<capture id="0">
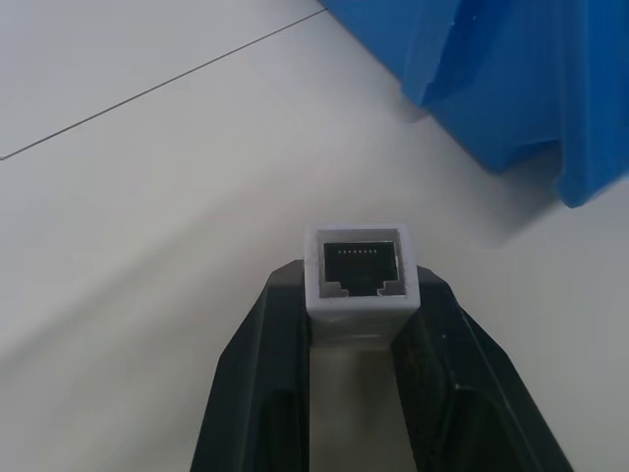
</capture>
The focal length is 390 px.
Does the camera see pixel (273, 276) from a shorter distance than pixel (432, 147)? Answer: Yes.
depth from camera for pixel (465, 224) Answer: Approximately 12.6 centimetres.
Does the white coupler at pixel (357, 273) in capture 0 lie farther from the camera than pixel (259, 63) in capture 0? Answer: No.
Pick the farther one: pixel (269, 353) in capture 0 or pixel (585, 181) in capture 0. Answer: Pixel (585, 181) in capture 0.
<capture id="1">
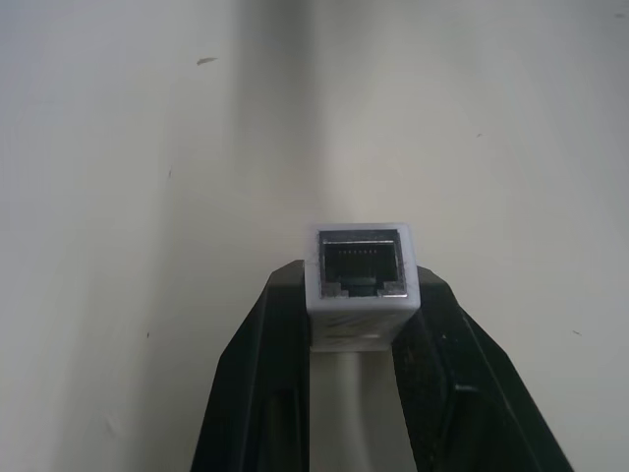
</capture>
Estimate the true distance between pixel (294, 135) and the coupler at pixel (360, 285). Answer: Approximately 7.2 centimetres.
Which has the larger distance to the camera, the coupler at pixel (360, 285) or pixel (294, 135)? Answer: Pixel (294, 135).
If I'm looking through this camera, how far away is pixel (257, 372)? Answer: Approximately 6.1 centimetres.
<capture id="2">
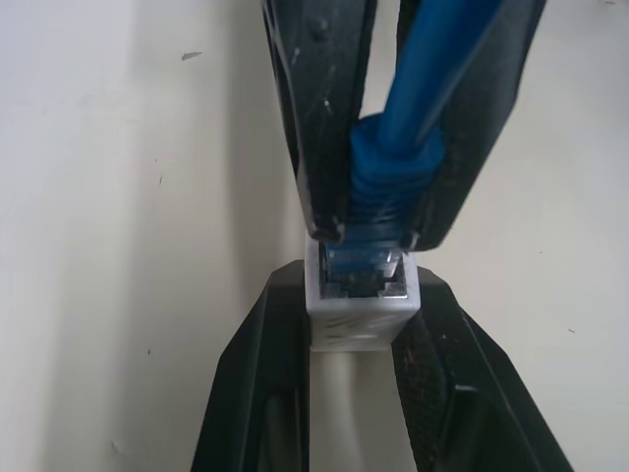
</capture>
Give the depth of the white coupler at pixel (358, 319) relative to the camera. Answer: Approximately 7.4 centimetres.
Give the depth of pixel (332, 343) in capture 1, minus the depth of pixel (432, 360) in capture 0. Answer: 2.5 centimetres.
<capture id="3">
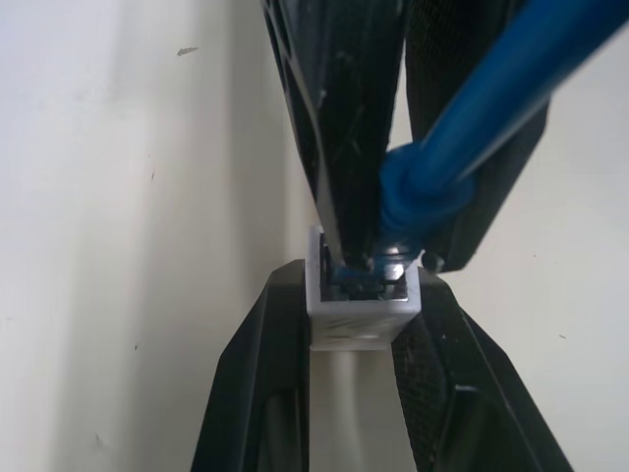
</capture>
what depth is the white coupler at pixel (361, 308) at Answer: Approximately 7.0 centimetres.
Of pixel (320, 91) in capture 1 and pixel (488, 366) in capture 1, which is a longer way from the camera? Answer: Pixel (320, 91) in capture 1.
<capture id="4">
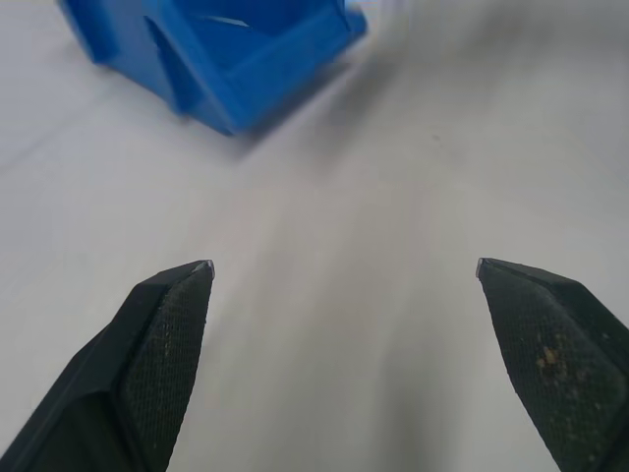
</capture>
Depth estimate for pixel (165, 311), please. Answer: Approximately 7.2 centimetres.
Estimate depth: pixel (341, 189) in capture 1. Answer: Approximately 11.9 centimetres.
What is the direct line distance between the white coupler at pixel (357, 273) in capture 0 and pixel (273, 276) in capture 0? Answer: Approximately 1.8 centimetres.
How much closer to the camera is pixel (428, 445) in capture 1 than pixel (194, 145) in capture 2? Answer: 5.7 centimetres.
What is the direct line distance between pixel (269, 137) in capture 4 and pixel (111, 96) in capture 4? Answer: Approximately 12.5 centimetres.
